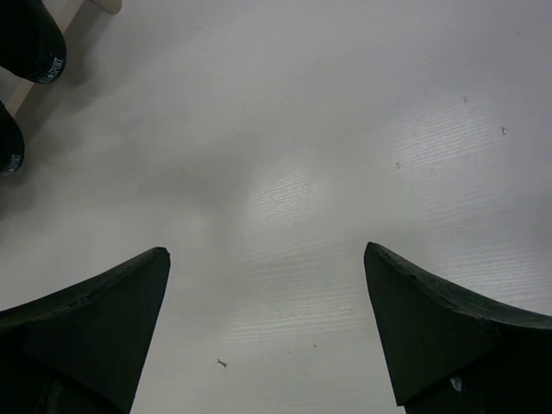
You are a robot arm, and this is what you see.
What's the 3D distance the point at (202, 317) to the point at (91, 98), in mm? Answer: Approximately 315 mm
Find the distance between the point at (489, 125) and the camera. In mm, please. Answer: Approximately 297 mm
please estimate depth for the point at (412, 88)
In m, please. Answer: Approximately 0.317 m
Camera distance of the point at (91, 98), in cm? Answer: Approximately 44.1 cm
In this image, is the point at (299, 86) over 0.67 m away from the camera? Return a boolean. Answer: False
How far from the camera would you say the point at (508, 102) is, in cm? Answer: Approximately 29.2 cm
